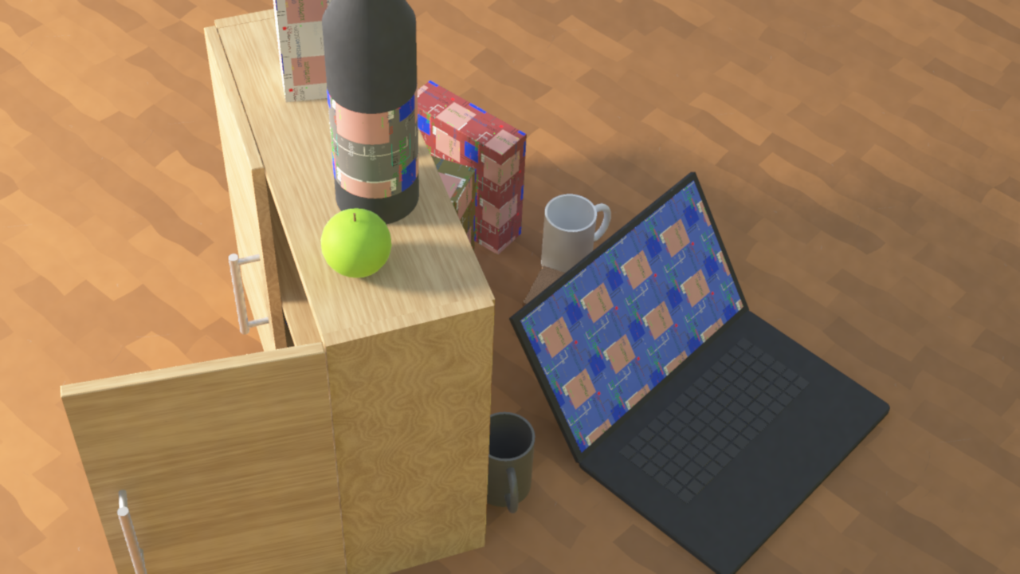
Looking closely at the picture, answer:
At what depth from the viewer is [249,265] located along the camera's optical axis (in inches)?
75.00

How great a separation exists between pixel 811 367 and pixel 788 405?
74 millimetres

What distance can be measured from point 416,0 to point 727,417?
3.169ft

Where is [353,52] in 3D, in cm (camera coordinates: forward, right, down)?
(137.4, -14.4, -21.6)

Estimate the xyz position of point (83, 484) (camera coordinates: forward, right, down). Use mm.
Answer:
(1862, -531, 246)

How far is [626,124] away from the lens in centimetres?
232.5

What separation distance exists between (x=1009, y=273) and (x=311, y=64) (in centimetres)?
109.0

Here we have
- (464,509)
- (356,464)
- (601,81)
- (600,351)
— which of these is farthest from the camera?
(601,81)

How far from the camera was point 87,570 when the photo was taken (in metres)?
1.783

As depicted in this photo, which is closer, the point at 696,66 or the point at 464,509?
the point at 464,509

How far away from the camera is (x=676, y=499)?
6.109 ft

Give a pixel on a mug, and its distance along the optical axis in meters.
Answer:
(509, 472), 1.790 meters

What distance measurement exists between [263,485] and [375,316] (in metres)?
0.246

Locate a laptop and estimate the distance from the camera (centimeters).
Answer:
[688,385], 198.0 centimeters

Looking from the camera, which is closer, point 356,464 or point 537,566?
point 356,464

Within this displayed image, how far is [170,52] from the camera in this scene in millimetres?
2401

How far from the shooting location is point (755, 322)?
205.5 centimetres

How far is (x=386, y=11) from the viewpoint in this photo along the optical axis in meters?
1.363

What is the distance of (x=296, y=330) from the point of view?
1.733m
